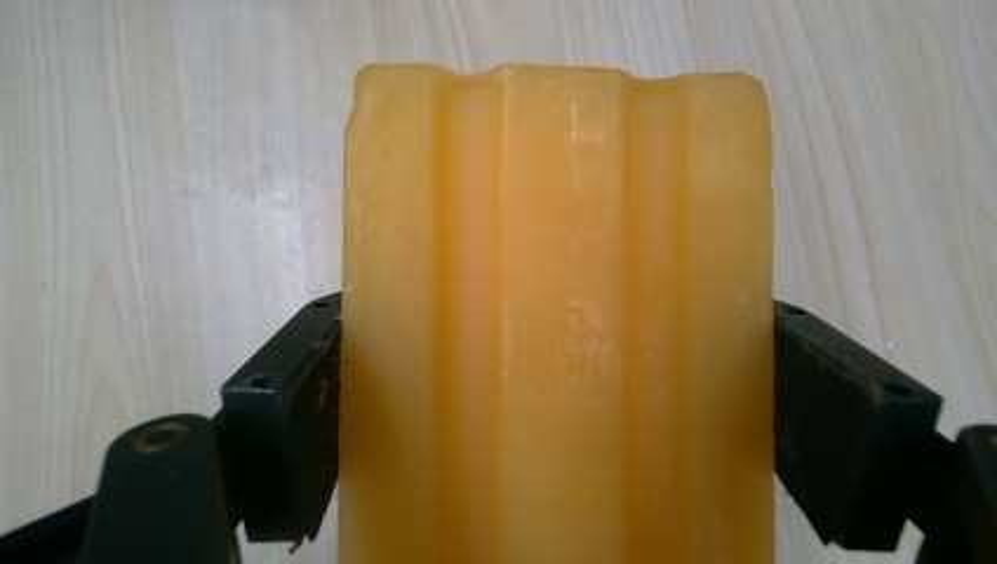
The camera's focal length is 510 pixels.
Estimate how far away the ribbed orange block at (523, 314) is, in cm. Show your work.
Physical size ≈ 6.8 cm
Edge pixels: (344, 314), (772, 314)
Size in pixels = 772 - 344 = 428 px
Depth = focal length × physical size / size in pixels = 510 × 6.8 / 428 = 8.1 cm
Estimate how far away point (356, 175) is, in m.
0.080
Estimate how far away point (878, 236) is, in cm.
20.7
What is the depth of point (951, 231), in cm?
20.8
